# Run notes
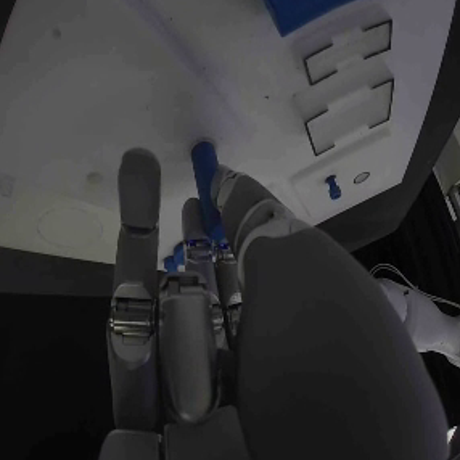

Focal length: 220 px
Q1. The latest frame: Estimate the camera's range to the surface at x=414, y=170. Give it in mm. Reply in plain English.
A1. I'd say 261 millimetres.

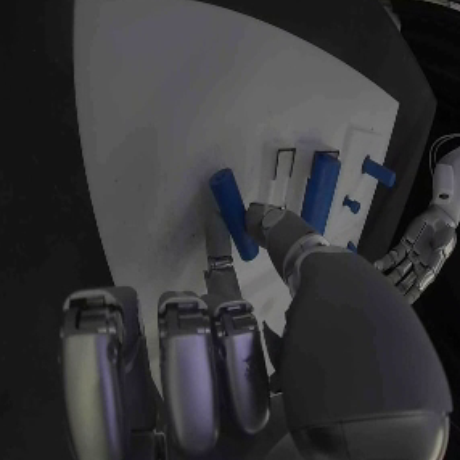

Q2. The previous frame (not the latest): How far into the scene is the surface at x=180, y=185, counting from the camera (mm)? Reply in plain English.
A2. Estimated at 168 millimetres.

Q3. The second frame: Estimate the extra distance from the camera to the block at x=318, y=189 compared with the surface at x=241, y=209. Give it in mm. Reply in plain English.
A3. It's 28 millimetres deeper.

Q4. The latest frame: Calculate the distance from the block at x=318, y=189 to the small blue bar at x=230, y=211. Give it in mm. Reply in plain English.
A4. My estimate is 81 millimetres.

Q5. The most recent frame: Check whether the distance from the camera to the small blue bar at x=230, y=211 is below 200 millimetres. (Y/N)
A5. Y

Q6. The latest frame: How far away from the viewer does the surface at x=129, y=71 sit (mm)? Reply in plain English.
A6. Roughly 95 millimetres.

